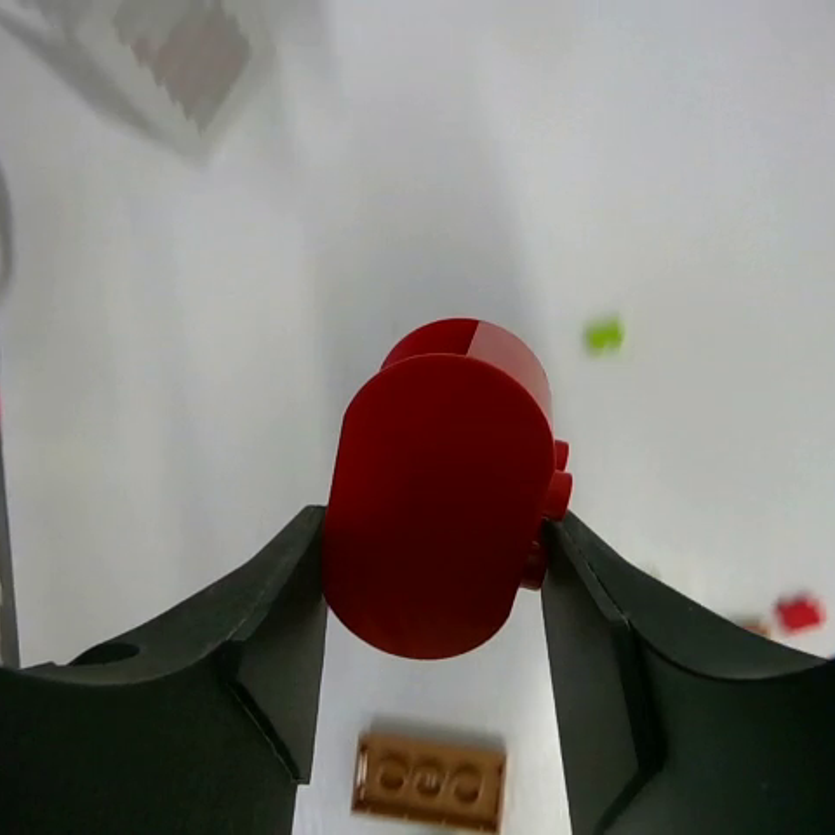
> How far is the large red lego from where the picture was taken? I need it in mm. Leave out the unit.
121
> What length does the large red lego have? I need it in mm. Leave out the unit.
68
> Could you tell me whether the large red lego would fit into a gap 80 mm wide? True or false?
true
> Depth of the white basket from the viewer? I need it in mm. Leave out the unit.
295
